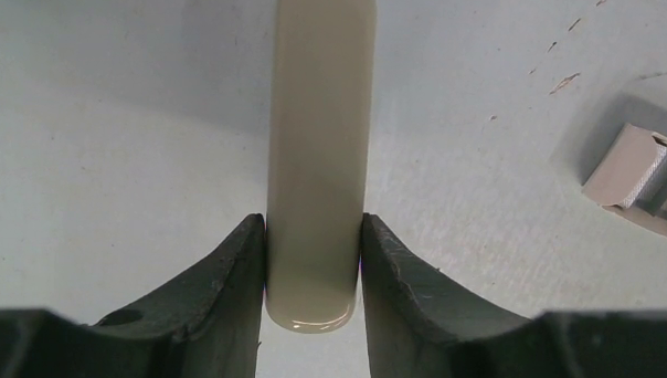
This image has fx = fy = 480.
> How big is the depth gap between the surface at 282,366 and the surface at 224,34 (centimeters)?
6.1
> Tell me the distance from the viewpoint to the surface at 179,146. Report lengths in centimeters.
17.8
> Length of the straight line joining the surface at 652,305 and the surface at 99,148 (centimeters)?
23.8
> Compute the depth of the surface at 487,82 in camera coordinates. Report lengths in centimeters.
17.0
